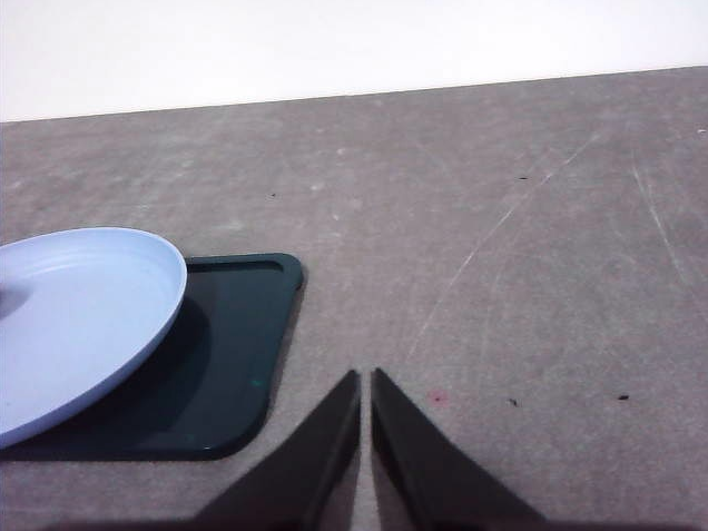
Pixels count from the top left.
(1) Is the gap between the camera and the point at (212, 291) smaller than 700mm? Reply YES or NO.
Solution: YES
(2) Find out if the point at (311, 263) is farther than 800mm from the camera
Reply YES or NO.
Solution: NO
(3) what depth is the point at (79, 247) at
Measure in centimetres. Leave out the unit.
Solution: 38.1
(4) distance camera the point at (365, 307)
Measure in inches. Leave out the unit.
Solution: 12.7
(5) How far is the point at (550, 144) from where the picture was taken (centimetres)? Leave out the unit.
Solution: 50.2
